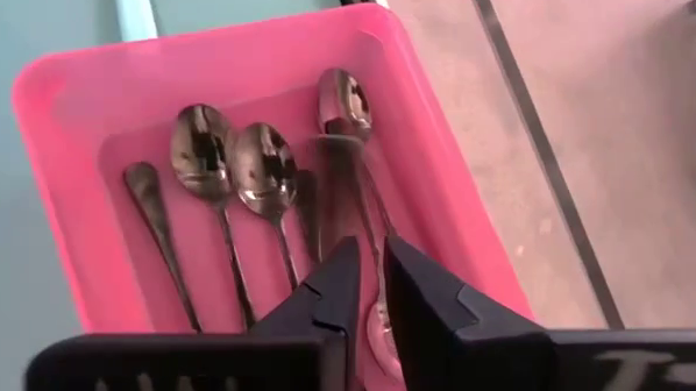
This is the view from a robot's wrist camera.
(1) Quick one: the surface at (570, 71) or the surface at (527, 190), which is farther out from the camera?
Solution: The surface at (570, 71)
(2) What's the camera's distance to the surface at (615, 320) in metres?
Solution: Approximately 1.47m
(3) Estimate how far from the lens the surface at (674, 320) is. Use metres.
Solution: Approximately 1.58m
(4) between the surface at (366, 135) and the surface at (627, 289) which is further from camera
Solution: The surface at (627, 289)
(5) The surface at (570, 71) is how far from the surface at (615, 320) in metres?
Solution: Approximately 1.08m
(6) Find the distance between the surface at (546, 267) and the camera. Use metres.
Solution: Approximately 1.39m
